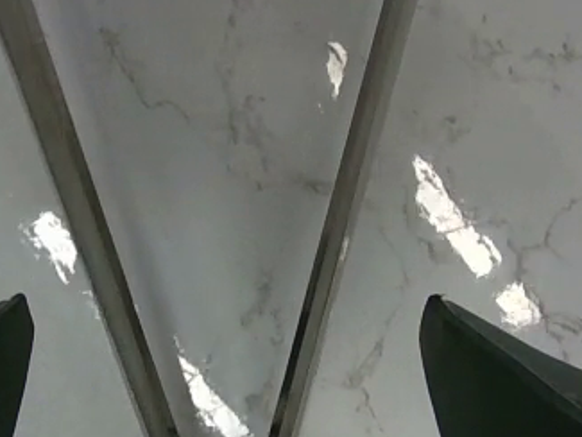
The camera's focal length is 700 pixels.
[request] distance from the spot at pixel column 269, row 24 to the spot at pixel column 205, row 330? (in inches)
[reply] 3.1 in.
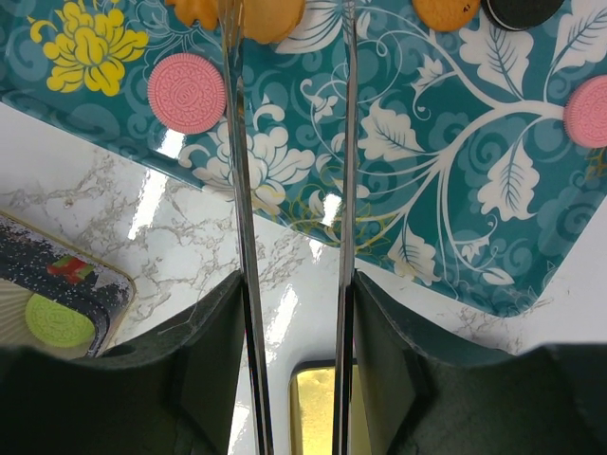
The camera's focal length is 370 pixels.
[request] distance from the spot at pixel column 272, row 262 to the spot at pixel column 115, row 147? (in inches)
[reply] 4.7 in.
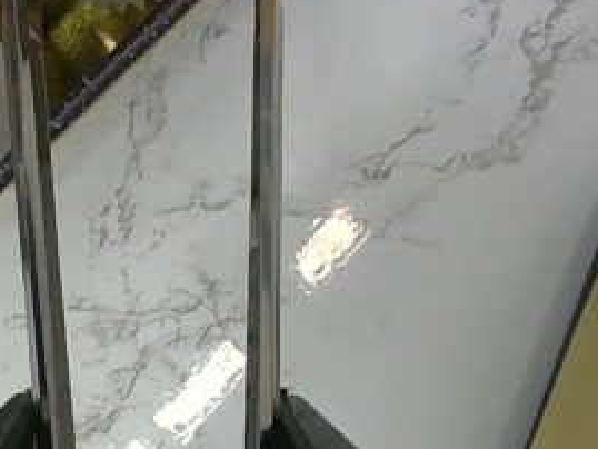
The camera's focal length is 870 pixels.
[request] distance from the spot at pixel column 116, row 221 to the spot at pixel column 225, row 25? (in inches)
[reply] 2.6 in.
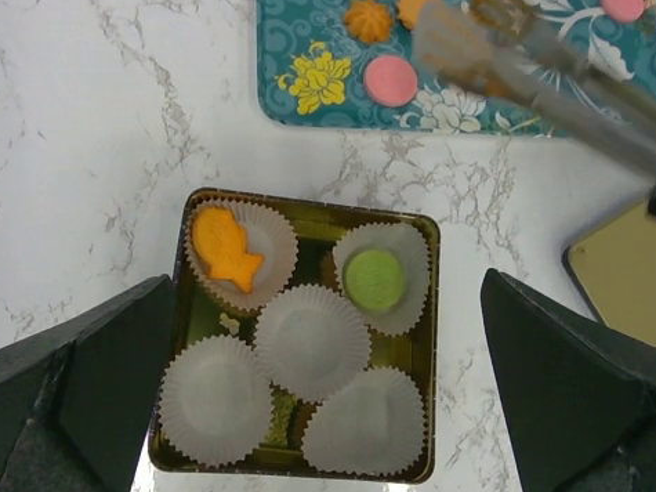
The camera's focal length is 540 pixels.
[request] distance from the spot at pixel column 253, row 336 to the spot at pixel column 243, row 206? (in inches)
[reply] 3.4 in.
